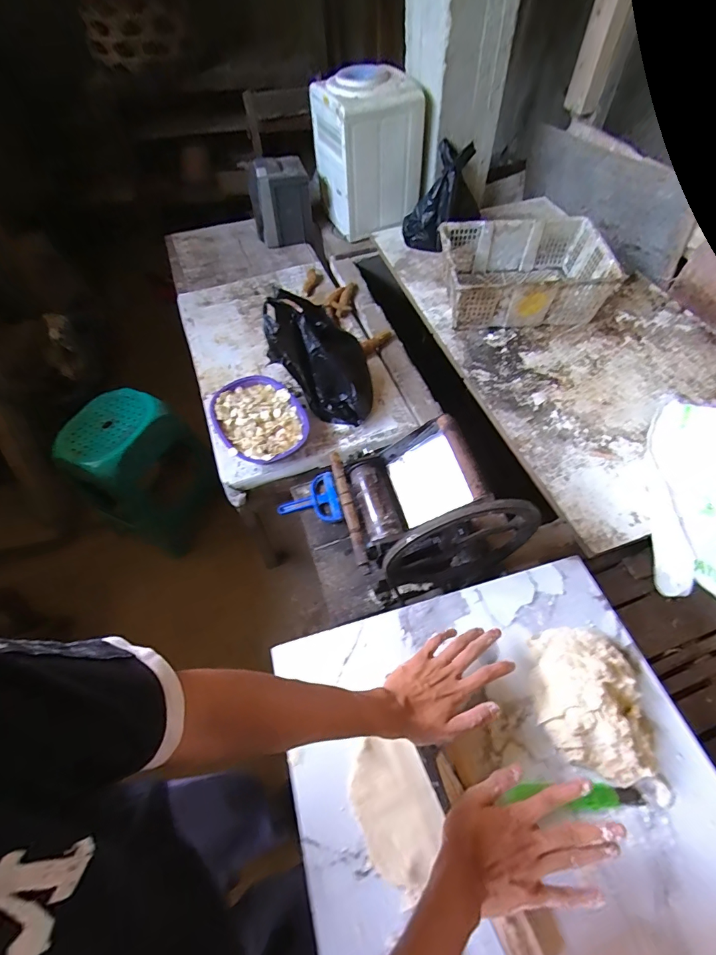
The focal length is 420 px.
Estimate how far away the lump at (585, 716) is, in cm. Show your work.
Edges: (570, 627), (607, 781)
Actual size ≈ 20.1 cm
Size in the image = √((607 - 570)² + (781 - 627)²) = 158 px
Depth = focal length · actual size / size in the image = 420 · 20.1 / 158 = 53.4 cm
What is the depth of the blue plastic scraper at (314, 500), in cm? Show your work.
Edges: (276, 509), (341, 509)
Actual size ≈ 15.5 cm
Size in the image = 341 - 276 = 65 px
Depth = focal length · actual size / size in the image = 420 · 15.5 / 65 = 100.2 cm
